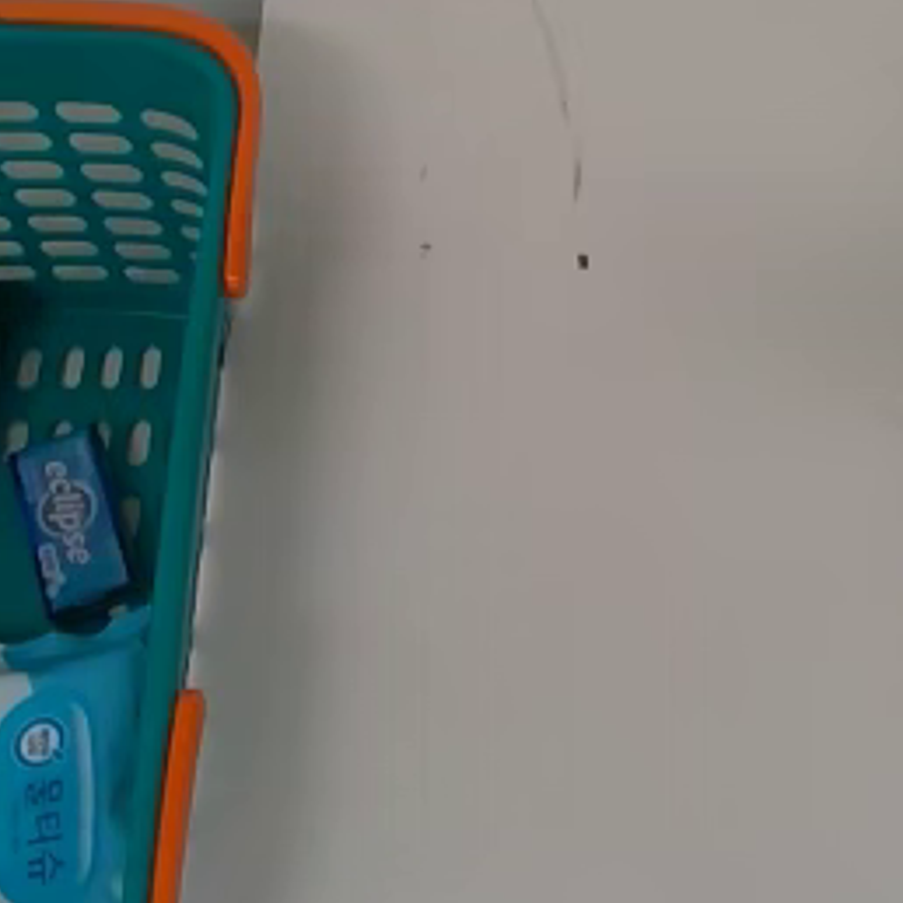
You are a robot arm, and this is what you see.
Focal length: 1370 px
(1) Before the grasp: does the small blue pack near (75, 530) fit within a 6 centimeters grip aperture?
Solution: yes
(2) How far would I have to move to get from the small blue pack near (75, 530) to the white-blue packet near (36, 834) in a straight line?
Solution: About 12.8 centimeters apart.
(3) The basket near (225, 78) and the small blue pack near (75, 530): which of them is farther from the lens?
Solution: Farther: the small blue pack
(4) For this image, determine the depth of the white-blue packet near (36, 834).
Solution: Somewhere near 48.5 centimeters.
